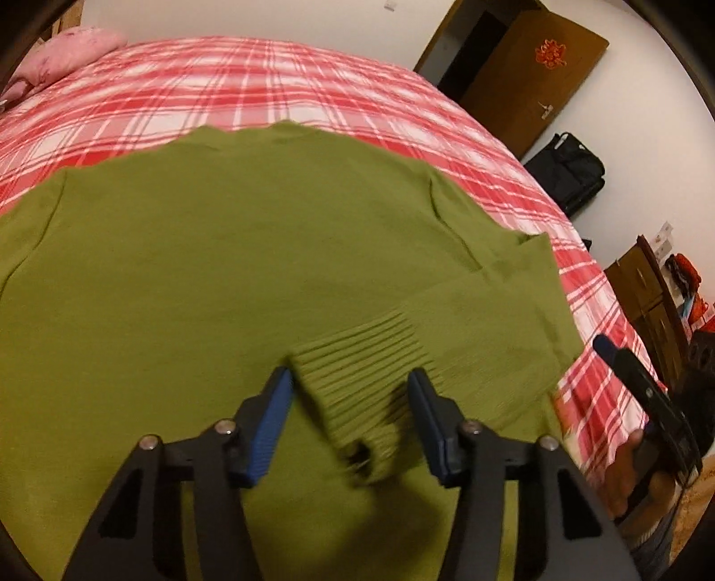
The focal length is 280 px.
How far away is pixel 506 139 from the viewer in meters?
1.771

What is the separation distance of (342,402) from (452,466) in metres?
0.057

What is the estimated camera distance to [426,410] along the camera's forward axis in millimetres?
88

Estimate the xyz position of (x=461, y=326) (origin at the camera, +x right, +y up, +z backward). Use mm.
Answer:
(69, -14, -158)

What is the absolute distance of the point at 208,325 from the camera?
0.113 metres

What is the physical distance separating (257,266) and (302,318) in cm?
3.7

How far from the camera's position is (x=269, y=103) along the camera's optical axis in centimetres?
26.2

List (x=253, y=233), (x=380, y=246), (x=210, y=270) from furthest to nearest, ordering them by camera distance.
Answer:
(x=380, y=246)
(x=253, y=233)
(x=210, y=270)

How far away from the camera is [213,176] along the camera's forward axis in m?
0.163

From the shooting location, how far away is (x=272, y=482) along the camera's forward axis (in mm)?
88

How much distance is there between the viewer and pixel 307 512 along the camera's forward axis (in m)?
0.085

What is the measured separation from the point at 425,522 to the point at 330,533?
0.147ft

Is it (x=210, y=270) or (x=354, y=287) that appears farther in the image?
(x=354, y=287)

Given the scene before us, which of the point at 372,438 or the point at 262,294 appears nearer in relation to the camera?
the point at 372,438

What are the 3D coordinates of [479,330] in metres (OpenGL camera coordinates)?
(0.083, -0.016, -0.162)

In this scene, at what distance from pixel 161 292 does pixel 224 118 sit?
22.8cm

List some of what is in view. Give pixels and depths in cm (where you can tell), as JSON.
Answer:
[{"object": "red plaid bed", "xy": [268, 85], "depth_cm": 30.0}, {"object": "black bag", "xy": [568, 170]}, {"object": "olive-green sweater", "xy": [250, 268], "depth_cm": 13.6}, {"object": "dark cabinet", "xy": [653, 295]}, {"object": "ribbed cuff", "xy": [367, 371], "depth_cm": 12.1}, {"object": "wooden door", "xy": [532, 76]}]

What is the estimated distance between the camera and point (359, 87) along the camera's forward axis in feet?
1.356
